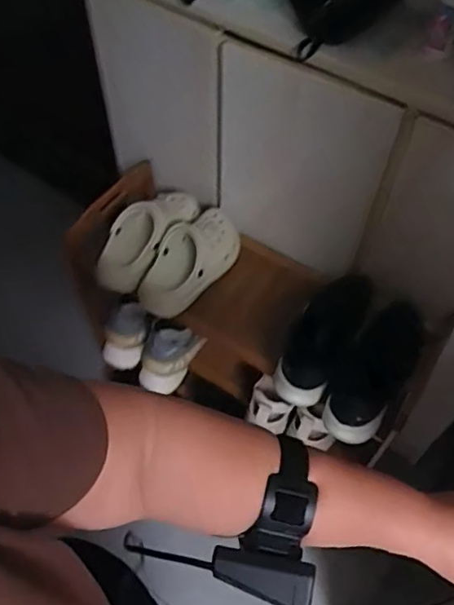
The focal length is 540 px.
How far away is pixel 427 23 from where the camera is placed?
72.7 cm

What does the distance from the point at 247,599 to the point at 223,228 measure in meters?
0.807

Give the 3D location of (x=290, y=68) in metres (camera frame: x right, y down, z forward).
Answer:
(0.086, -0.315, 0.735)

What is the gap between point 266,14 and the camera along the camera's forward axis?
766 mm

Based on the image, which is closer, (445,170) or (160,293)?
(445,170)

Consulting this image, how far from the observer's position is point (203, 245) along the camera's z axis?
91.1cm

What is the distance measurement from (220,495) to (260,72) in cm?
58.8

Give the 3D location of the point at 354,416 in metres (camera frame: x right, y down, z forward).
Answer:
(0.182, 0.162, 0.770)

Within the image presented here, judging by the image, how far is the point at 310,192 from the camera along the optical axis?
39.37 inches

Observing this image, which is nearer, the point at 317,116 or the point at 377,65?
the point at 377,65

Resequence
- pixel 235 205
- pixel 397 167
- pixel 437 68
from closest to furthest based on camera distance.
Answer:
pixel 437 68 < pixel 397 167 < pixel 235 205

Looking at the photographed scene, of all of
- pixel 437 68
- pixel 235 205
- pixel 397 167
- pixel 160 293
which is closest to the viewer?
pixel 437 68

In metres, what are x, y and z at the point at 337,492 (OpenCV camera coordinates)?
(0.075, 0.129, 0.367)

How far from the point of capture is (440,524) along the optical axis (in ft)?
1.201

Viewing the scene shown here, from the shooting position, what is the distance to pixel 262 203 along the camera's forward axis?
103.1 centimetres

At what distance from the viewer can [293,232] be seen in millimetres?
1084

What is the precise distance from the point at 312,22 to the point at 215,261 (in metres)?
0.396

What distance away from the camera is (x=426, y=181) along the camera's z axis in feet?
2.607

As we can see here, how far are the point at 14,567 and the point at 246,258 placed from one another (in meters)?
0.820

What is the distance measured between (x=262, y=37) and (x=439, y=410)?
757 millimetres

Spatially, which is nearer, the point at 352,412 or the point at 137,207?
the point at 352,412

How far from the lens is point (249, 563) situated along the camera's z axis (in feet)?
1.190

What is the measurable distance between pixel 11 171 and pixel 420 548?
1.466m
